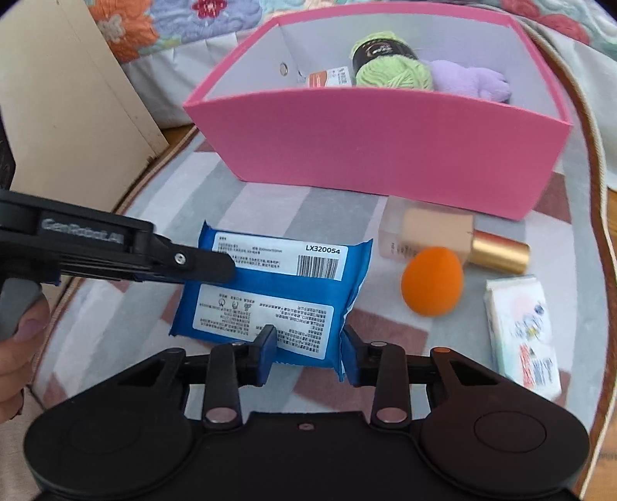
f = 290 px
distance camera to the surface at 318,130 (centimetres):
19.1
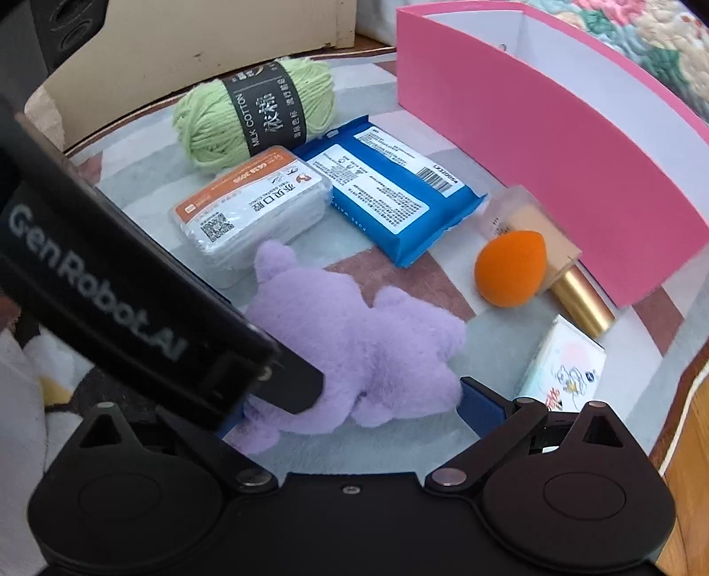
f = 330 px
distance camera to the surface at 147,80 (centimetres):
27.9
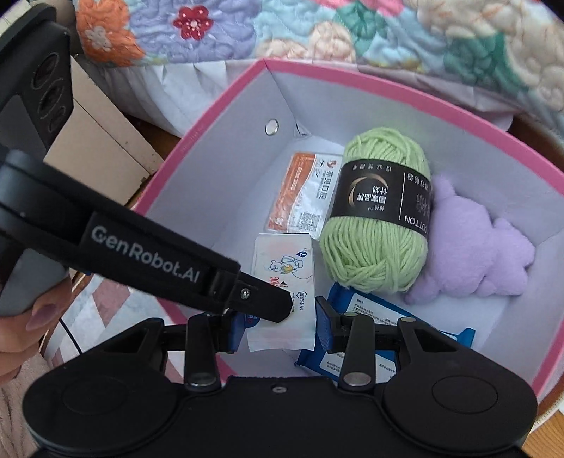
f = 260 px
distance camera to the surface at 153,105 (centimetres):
33.8
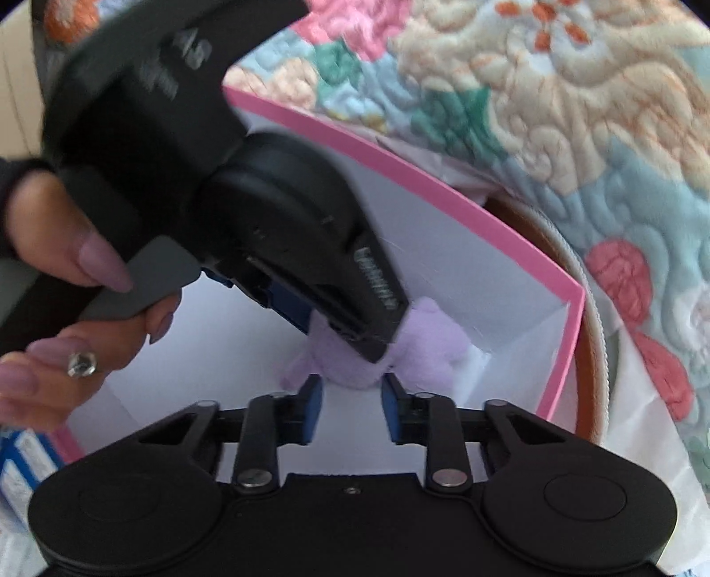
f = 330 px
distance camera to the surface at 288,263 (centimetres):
8.4
